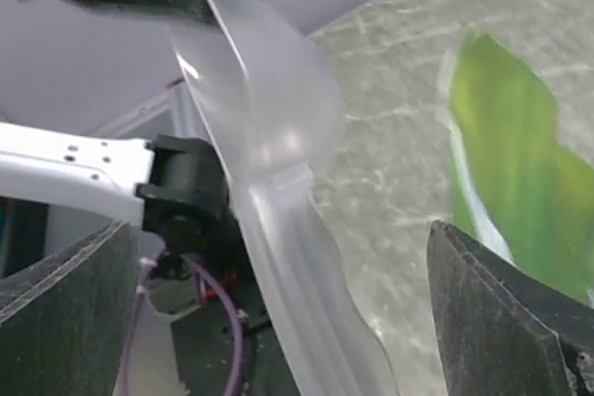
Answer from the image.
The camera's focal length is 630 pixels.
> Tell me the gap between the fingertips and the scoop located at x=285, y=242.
Approximately 30 millimetres.
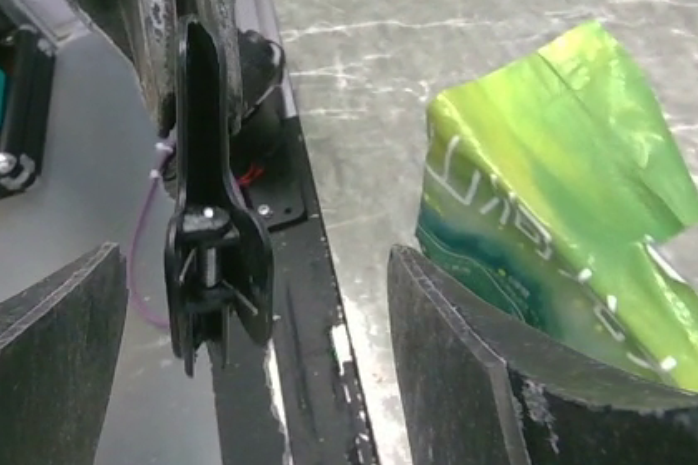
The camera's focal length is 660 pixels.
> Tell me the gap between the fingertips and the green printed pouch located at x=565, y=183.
Approximately 234 millimetres.
